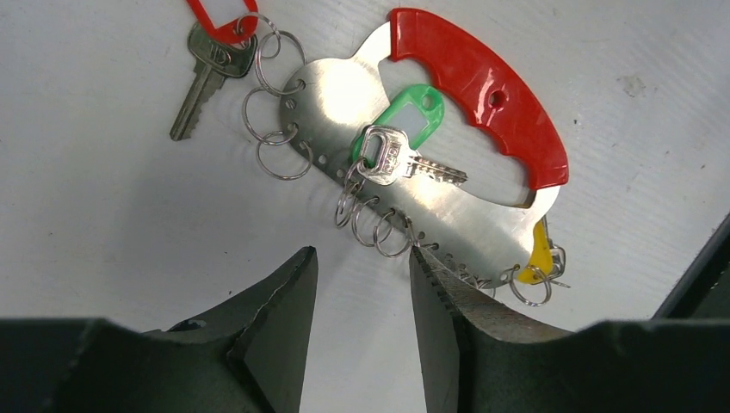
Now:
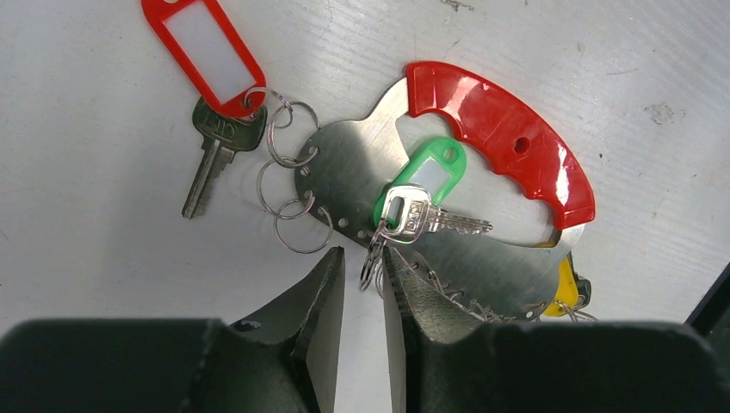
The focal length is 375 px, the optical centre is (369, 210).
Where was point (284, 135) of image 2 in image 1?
[272, 66]
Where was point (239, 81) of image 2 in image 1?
[233, 7]
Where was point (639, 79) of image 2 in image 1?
[611, 49]
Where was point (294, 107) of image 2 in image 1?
[282, 38]
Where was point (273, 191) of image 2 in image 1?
[258, 120]
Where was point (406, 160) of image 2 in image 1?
[387, 104]
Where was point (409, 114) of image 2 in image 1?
[391, 58]
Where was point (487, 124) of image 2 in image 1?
[464, 74]
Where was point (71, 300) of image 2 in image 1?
[56, 211]
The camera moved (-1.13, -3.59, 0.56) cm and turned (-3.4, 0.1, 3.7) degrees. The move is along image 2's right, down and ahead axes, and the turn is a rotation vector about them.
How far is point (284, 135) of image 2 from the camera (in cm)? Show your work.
Same point in image 1: (272, 66)
Lens distortion: small
With the camera's turn undone = (272, 66) rotated by (3.4, -0.1, -3.7) degrees = (259, 47)
Parallax in y = 47 − 135 = -88 px
Pixels from centre = 47 − 210 = -163 px
Depth = (focal length × move down − pixels from centre × move ahead) ÷ parallax = (375 × (-3.59) − (-163) × 0.56) ÷ (-88) = (-1346.25 − (-91.28)) ÷ (-88) = -1254.97 ÷ (-88) = 14.3 cm
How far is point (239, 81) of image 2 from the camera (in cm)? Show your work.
Same point in image 1: (233, 7)
Lens distortion: small
With the camera's turn undone = (233, 7) rotated by (3.4, -0.1, -3.7) degrees = (214, -13)
Parallax in y = -13 − 81 = -94 px
Pixels from centre = -13 − 210 = -223 px
Depth = (focal length × move down − pixels from centre × move ahead) ÷ parallax = (375 × (-3.59) − (-223) × 0.56) ÷ (-94) = (-1346.25 − (-124.88)) ÷ (-94) = -1221.37 ÷ (-94) = 13.0 cm
